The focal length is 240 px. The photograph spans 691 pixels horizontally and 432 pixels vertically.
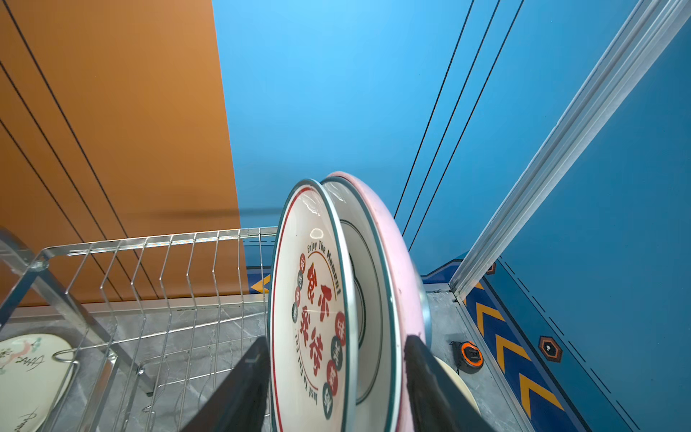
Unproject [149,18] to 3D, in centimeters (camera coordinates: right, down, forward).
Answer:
(-21.4, -20.3, 27.5)

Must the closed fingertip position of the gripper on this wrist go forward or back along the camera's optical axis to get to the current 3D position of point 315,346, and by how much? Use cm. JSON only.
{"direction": "forward", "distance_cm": 8.6}

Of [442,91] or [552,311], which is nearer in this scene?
[442,91]

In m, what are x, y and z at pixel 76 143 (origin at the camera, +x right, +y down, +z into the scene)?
(-0.370, -0.087, 0.343)

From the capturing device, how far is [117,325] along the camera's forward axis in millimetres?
494

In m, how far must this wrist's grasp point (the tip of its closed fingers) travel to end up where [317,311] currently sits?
0.093

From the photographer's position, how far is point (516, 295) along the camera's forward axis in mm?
560

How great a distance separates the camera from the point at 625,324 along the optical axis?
15.09 inches

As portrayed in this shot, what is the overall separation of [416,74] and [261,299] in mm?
554

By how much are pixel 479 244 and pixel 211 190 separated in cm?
63.2

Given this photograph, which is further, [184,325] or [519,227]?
[519,227]

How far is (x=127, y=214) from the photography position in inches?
16.71

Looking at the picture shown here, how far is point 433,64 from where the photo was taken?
355mm

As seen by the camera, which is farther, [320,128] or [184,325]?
[184,325]

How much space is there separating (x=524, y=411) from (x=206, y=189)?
78.6 centimetres

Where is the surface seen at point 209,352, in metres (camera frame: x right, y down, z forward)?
(-0.255, 0.268, 0.484)

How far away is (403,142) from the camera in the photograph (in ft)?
1.394

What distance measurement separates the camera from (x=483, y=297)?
651mm

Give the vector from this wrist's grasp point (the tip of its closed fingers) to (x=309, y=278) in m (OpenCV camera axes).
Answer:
(-0.022, 0.004, 0.108)

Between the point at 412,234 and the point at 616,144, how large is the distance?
0.366 m

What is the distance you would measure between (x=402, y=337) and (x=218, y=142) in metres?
0.370

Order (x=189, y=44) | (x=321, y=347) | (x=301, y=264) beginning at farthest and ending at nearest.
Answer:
(x=189, y=44) > (x=301, y=264) > (x=321, y=347)

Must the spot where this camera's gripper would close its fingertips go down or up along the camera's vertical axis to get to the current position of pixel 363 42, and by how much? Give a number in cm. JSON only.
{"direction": "up", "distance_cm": 25.9}

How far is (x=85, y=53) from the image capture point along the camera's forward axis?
285 mm

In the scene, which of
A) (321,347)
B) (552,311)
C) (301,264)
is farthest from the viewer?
(552,311)

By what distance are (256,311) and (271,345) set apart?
0.366m

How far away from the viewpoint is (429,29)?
327 mm
